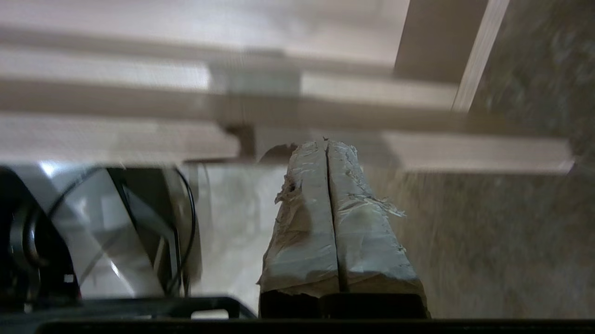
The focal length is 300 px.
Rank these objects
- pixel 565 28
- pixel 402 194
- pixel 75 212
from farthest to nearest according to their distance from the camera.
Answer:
pixel 402 194
pixel 75 212
pixel 565 28

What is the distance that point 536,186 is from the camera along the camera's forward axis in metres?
0.310

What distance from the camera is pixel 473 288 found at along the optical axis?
0.406 m

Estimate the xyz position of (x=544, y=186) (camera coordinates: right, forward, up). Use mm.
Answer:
(250, 303, -20)

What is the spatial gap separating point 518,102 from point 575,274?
0.589ft

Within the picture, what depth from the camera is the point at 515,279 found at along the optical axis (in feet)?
1.118

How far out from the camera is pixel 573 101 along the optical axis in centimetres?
27.3

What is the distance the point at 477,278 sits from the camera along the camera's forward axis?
0.397m

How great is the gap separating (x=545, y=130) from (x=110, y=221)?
1.814ft

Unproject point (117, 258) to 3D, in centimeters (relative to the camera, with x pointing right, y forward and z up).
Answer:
(-27.9, 44.9, -13.8)

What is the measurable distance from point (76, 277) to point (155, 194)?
0.533ft

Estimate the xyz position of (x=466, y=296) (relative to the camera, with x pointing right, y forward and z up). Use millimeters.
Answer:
(236, 419, -183)

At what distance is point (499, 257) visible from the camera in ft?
1.185

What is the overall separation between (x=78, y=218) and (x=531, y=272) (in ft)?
1.850

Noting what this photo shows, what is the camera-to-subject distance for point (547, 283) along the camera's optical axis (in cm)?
30.5

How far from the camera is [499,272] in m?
0.361

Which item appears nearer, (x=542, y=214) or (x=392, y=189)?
(x=542, y=214)

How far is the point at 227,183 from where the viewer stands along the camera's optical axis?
70.3 centimetres

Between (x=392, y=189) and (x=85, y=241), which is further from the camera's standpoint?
(x=392, y=189)

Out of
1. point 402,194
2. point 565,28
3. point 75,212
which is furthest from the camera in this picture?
point 402,194

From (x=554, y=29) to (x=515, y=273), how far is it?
262 millimetres

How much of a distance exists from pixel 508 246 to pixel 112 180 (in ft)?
1.710

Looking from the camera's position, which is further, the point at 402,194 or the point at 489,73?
the point at 402,194
